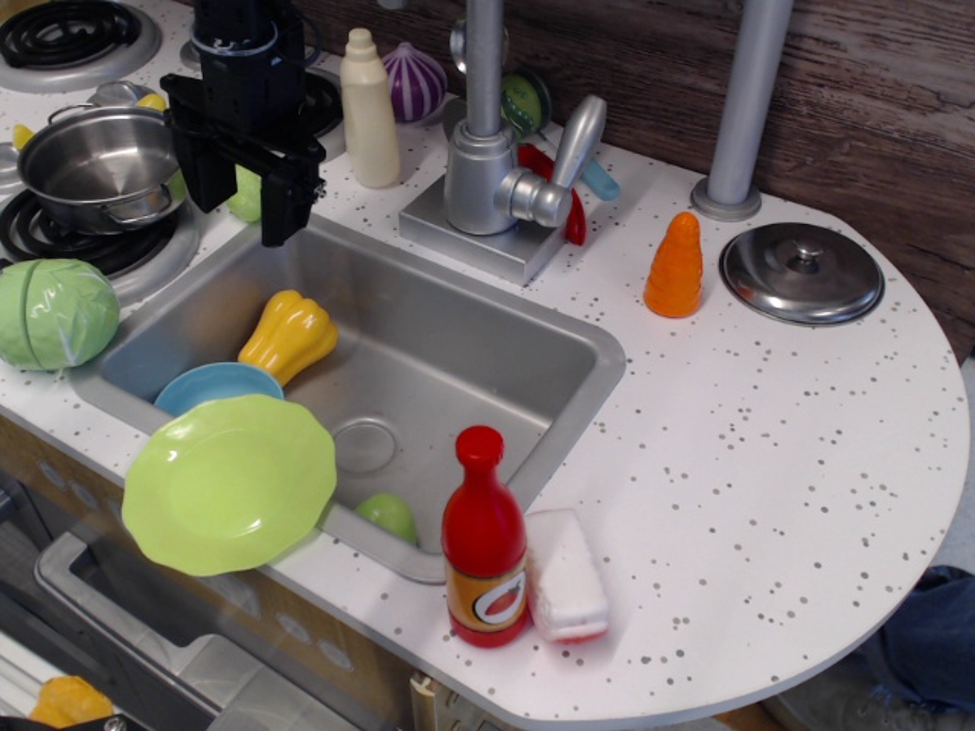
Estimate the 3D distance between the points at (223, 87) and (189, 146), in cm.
5.2
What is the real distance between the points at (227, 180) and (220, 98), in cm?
8.0
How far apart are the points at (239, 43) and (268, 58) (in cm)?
1.9
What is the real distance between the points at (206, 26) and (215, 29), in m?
0.004
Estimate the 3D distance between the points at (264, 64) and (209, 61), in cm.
2.6
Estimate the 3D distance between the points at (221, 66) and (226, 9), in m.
0.03
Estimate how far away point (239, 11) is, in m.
0.42
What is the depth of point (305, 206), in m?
0.50
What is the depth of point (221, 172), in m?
0.52
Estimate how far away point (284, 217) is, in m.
0.48
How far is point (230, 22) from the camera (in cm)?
42.0
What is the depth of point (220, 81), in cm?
44.5
